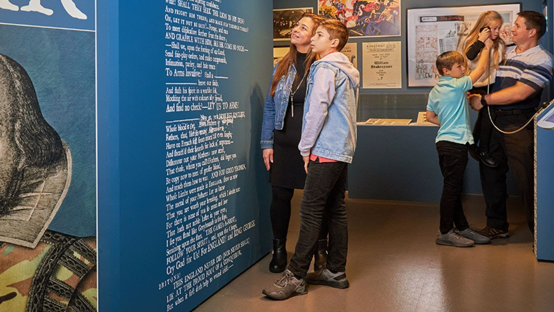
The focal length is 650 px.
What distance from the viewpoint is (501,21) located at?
22.3 feet

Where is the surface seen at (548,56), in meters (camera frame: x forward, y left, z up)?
(4.93, -1.98, 0.73)

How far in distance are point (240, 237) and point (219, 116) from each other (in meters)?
0.84

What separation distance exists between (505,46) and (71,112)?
5.61m

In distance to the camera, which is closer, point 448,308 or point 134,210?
point 134,210

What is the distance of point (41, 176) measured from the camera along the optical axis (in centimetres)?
242

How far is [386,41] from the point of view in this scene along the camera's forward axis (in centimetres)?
727

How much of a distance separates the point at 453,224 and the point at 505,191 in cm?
48

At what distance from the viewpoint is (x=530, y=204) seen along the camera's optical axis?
524cm

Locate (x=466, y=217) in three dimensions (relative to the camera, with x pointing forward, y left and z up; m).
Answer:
(6.27, -1.75, -0.56)

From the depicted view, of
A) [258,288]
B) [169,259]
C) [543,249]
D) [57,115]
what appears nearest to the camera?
[57,115]

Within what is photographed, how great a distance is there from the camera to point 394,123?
7208mm

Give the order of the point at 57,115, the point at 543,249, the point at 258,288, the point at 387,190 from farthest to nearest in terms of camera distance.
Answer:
the point at 387,190 > the point at 543,249 > the point at 258,288 > the point at 57,115

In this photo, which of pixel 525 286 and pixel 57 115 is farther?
pixel 525 286

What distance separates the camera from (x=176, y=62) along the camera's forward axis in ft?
10.6

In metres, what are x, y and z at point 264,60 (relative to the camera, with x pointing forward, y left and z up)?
(4.67, 0.09, 0.69)

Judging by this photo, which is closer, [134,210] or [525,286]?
[134,210]

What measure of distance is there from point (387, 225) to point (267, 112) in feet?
6.89

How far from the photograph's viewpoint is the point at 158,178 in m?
3.05

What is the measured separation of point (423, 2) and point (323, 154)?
408 cm

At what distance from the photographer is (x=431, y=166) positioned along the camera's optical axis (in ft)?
23.3

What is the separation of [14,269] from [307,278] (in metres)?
2.12

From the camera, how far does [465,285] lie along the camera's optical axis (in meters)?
4.09
